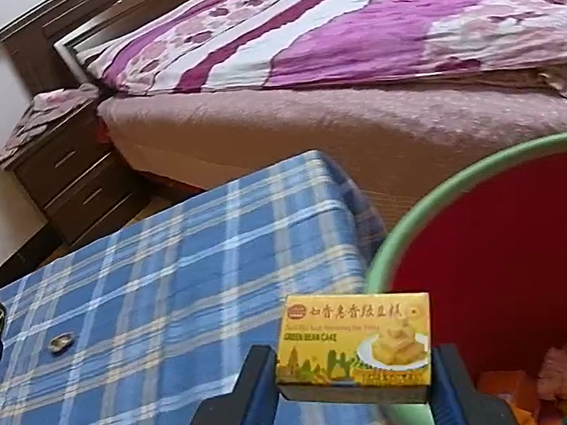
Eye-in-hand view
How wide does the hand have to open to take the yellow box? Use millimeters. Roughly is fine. 39
